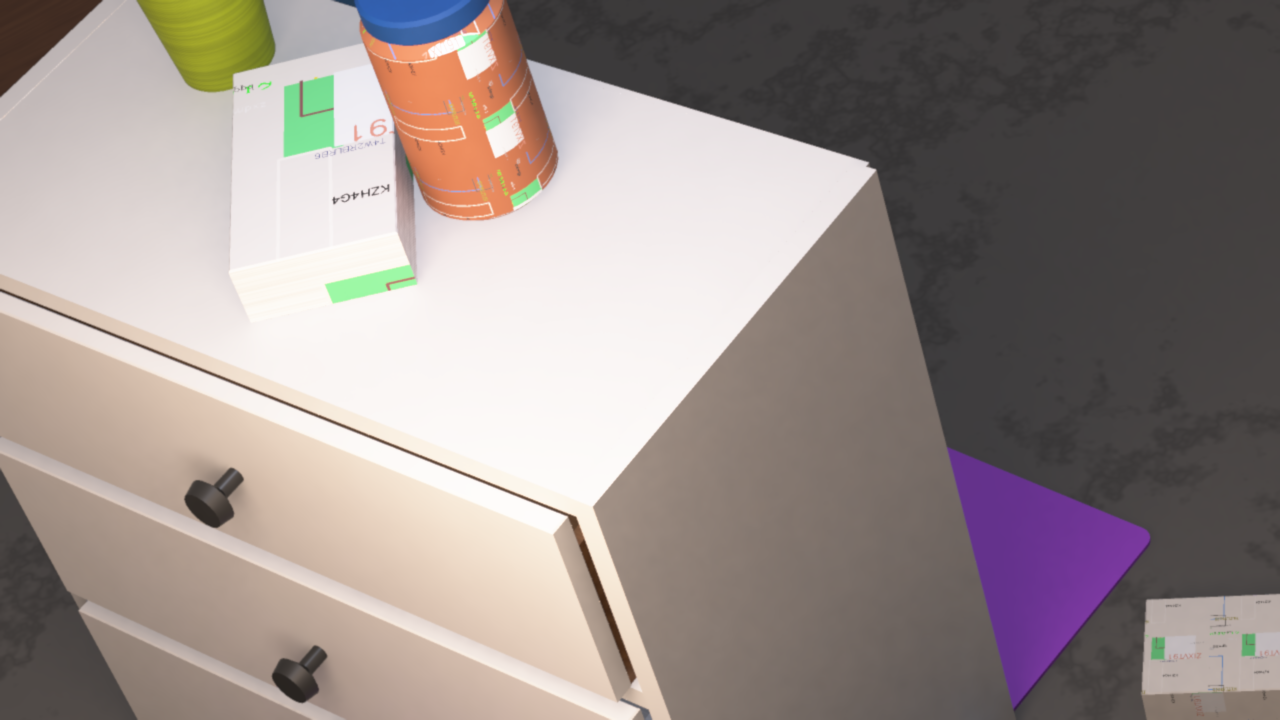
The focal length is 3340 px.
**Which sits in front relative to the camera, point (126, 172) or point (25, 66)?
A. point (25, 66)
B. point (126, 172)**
B. point (126, 172)

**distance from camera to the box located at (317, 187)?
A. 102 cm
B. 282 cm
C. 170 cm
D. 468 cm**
C. 170 cm

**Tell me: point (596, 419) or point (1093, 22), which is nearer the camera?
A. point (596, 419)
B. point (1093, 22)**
A. point (596, 419)

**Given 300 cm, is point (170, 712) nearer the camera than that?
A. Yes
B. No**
A. Yes

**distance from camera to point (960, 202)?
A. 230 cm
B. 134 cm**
A. 230 cm

